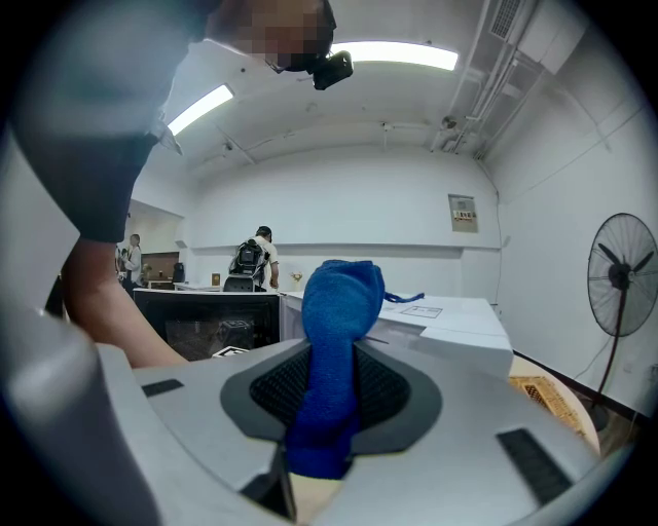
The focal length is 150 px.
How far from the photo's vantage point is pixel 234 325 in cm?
31.8

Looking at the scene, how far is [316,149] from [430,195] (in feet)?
6.24

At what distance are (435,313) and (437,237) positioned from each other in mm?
2065

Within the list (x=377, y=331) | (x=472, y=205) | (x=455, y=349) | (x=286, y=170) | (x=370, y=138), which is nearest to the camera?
(x=455, y=349)

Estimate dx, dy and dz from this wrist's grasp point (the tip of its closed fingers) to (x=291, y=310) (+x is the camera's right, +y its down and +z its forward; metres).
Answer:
(-0.097, 0.069, 0.267)

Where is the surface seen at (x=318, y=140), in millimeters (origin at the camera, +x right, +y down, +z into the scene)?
(-227, -1877, 2016)

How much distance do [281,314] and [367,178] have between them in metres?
2.20

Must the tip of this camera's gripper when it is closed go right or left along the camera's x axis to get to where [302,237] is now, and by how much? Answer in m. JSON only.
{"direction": "left", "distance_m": 0.421}

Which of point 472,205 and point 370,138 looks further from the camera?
point 370,138

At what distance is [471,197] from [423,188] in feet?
2.49

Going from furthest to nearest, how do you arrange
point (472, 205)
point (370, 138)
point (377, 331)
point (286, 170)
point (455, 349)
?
point (286, 170)
point (370, 138)
point (472, 205)
point (377, 331)
point (455, 349)

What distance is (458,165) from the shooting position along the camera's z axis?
5.703 feet

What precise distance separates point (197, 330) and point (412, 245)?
2.12m

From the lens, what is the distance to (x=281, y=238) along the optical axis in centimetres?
223.3

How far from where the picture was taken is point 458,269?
5.766 ft

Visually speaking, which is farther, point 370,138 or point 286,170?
point 286,170

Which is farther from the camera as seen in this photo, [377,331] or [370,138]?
[370,138]

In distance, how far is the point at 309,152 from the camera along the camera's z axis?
7.315ft

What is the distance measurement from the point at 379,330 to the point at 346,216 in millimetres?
2002

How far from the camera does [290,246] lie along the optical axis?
2256 millimetres

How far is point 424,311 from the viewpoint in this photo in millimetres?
184

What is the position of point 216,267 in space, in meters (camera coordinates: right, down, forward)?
(-2.216, 0.103, 2.545)

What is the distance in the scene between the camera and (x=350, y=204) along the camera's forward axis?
80.61 inches

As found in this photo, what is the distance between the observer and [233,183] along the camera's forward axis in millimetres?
2526

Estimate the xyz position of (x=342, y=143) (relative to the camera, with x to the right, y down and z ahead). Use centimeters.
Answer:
(15.4, -185.0, 206.1)

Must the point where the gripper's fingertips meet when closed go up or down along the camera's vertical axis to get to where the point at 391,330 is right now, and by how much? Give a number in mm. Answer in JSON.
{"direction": "down", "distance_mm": 29}

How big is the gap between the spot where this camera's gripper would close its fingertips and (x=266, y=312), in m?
0.30
